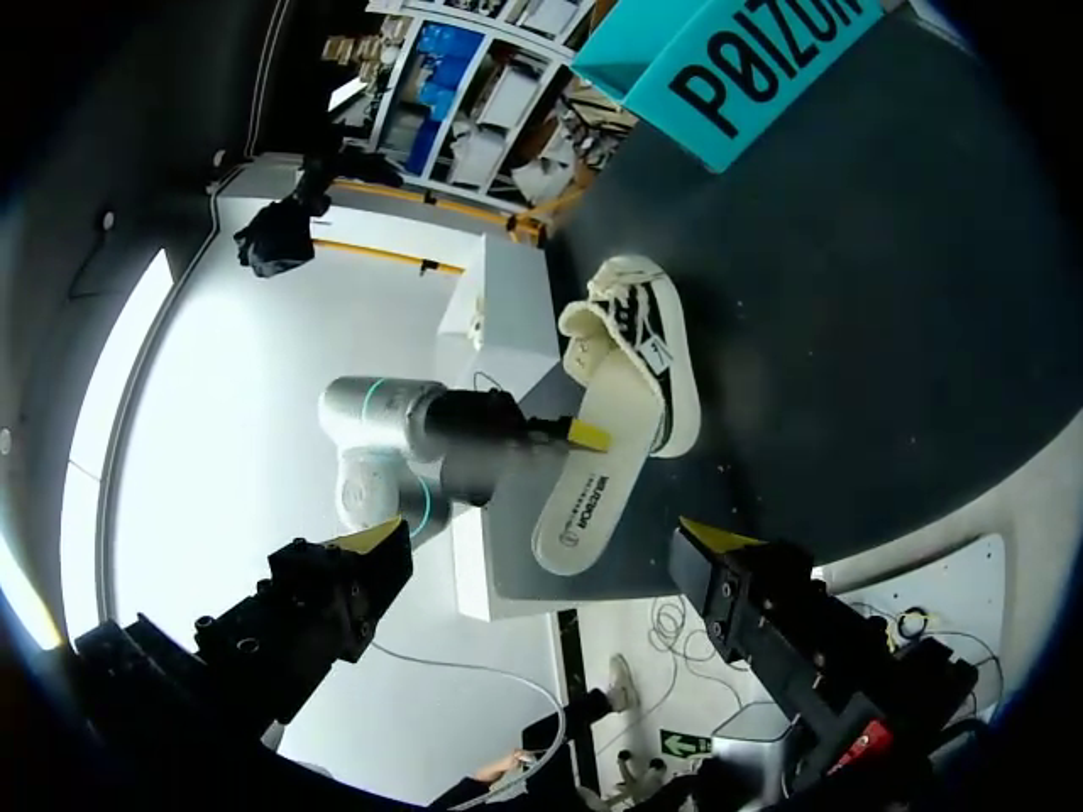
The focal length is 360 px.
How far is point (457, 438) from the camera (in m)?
0.348
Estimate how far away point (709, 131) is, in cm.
27.2
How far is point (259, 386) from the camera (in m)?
1.367
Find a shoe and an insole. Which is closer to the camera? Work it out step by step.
Shoe: at (630, 313), depth ≈ 35.1 cm
Insole: at (593, 491), depth ≈ 30.5 cm
Comparison: 30.5 < 35.1
Closer to the camera: insole
